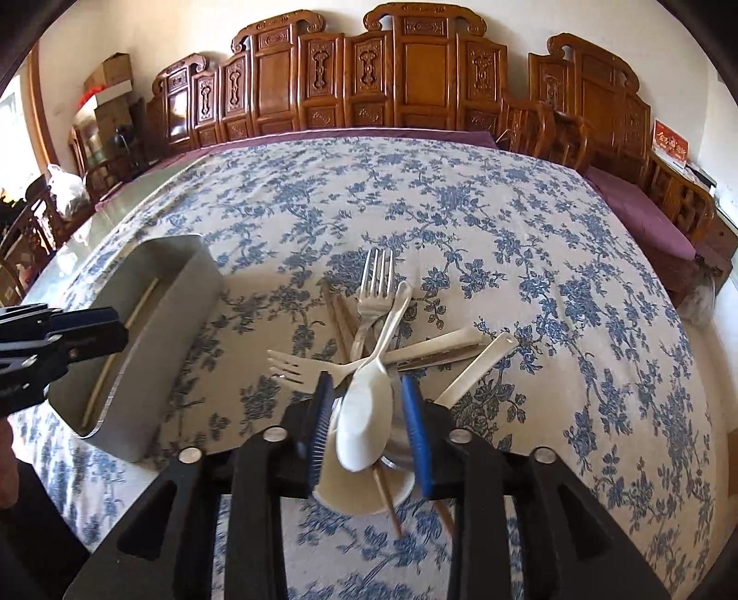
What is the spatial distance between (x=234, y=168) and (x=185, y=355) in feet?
1.537

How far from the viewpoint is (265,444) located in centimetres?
6.9

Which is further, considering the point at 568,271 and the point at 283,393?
the point at 568,271

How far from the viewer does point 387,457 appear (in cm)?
12.5

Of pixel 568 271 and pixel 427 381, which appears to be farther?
pixel 568 271

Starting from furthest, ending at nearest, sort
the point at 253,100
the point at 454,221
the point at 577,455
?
the point at 253,100 > the point at 454,221 > the point at 577,455

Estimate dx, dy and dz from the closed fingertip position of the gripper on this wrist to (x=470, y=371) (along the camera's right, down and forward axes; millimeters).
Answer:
(61, 0, 32)

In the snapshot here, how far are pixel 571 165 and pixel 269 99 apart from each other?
1.299 meters

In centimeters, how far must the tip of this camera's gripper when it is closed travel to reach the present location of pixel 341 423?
2.8

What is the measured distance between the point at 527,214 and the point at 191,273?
15.48 inches

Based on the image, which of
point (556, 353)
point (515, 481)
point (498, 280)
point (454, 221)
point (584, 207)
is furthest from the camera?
point (584, 207)

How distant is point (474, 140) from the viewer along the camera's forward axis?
85.8 centimetres

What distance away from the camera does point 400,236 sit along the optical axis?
291 mm

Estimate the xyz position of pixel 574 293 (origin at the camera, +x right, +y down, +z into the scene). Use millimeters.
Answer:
(204, -18, 227)

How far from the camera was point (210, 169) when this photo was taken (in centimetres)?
52.3

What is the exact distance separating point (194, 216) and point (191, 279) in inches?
9.44

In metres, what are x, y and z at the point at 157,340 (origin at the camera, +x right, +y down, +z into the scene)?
(-0.154, 0.021, 0.167)

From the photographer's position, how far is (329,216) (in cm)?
32.3

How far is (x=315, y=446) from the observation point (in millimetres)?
76

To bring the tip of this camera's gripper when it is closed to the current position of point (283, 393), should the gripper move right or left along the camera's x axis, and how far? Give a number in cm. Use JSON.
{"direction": "left", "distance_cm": 5.8}

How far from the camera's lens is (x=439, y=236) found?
0.943ft

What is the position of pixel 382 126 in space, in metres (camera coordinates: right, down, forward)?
(0.064, -0.799, 1.041)

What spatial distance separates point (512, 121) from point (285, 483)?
111.9 centimetres

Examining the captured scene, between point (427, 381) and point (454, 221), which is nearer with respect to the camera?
point (427, 381)

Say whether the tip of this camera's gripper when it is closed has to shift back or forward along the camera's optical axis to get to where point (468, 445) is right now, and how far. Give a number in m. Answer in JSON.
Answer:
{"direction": "back", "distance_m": 0.059}

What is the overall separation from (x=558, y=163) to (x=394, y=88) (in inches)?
29.13

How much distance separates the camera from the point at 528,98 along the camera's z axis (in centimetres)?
79.4
